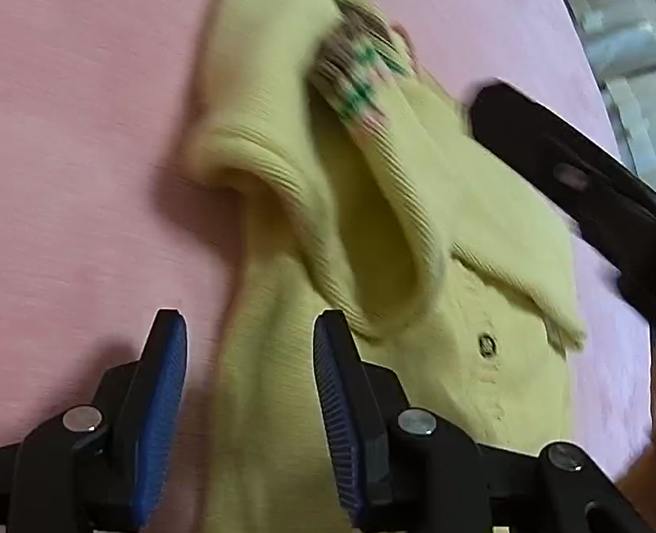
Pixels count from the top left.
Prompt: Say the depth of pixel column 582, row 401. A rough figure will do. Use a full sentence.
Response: Looking through the camera, pixel column 582, row 401 is about 37 centimeters away.

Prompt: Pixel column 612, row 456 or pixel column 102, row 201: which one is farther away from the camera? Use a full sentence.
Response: In this photo, of pixel column 612, row 456 and pixel column 102, row 201, the more distant one is pixel column 612, row 456.

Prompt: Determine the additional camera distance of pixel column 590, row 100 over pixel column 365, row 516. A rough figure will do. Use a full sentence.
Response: Compared with pixel column 365, row 516, pixel column 590, row 100 is farther from the lens by 67 centimeters.

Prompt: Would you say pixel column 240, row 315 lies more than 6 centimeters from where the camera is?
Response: yes

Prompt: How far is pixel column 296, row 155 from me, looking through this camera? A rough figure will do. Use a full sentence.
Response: From the viewpoint of this photo, pixel column 296, row 155 is 13 centimeters away.

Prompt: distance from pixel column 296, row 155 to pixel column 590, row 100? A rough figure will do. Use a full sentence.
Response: The distance separating pixel column 296, row 155 and pixel column 590, row 100 is roughly 79 centimeters.

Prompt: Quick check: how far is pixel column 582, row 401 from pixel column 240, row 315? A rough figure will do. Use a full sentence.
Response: The actual distance between pixel column 582, row 401 and pixel column 240, row 315 is close to 34 centimeters.

